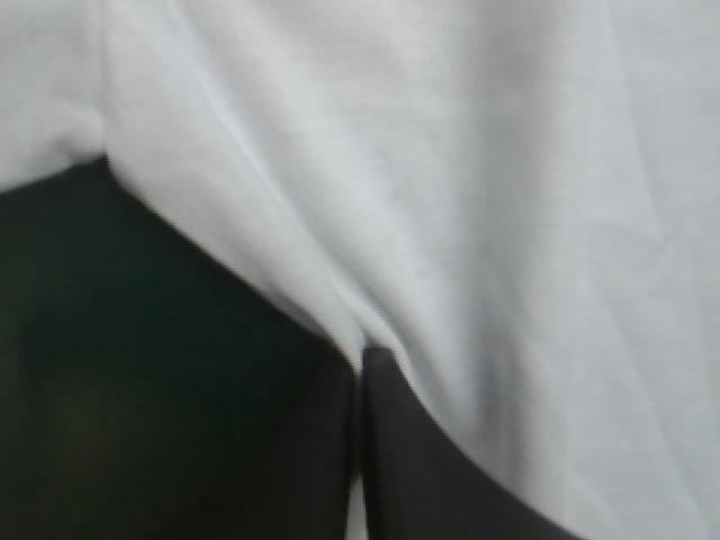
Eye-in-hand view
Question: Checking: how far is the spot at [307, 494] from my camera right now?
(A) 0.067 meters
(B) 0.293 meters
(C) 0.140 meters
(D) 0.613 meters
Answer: A

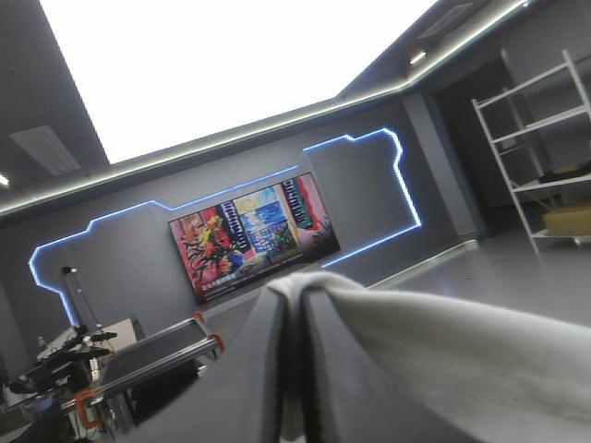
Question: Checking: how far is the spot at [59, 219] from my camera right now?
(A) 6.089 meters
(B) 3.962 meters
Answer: B

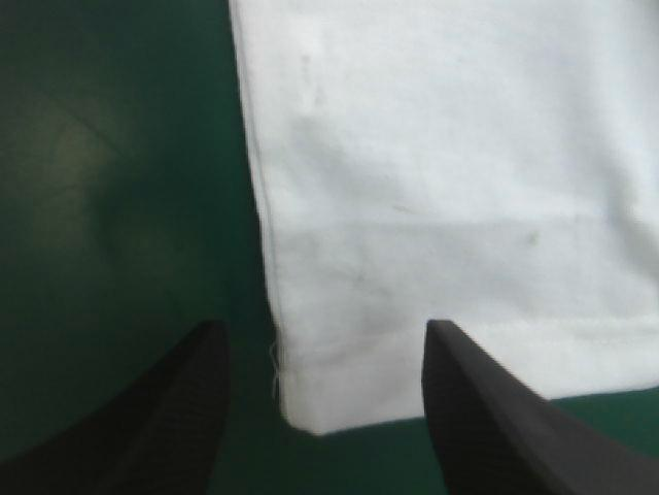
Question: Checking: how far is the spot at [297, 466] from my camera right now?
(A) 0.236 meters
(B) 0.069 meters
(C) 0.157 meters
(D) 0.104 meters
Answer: C

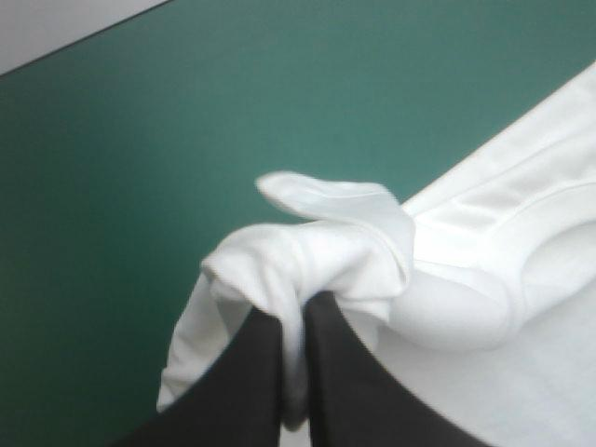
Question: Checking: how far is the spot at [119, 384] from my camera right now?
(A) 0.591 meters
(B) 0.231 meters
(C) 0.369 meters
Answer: B

